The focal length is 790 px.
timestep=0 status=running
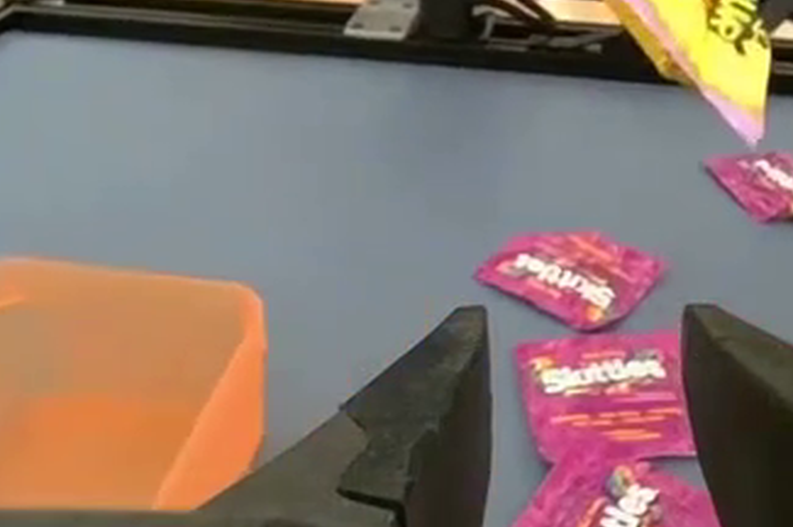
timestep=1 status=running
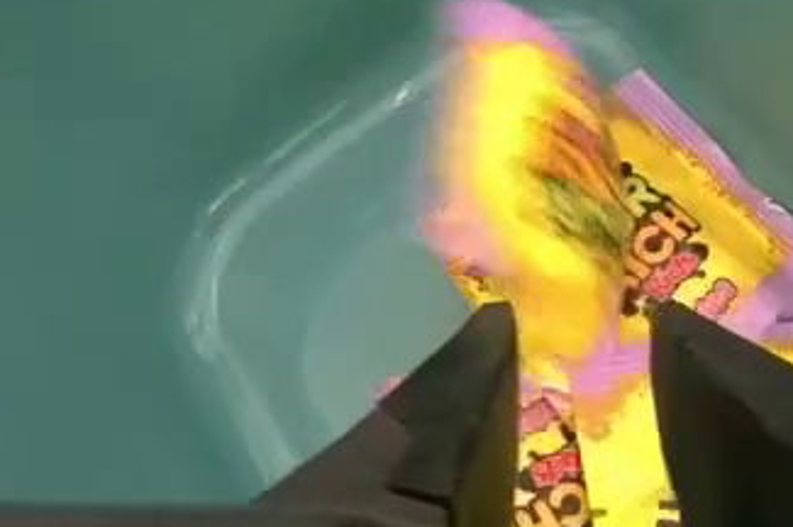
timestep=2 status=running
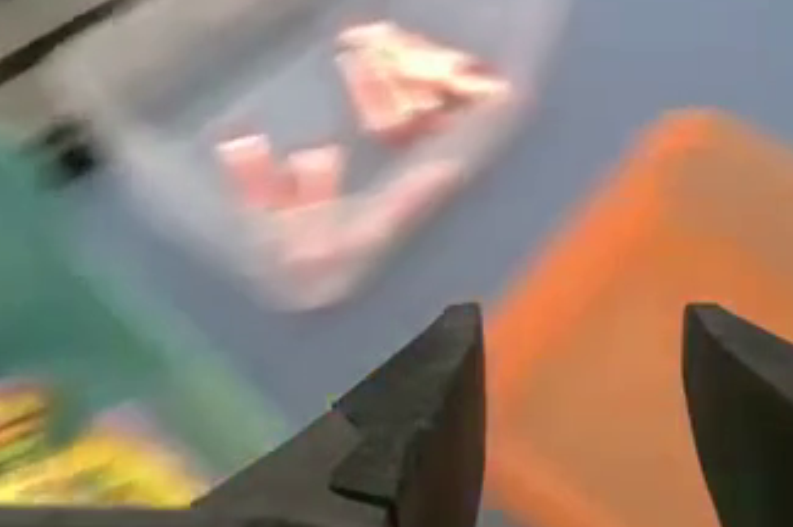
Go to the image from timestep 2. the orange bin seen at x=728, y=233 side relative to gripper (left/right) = Right
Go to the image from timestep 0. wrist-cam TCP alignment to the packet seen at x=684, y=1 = 1.4 in to the right, then 1.5 in up
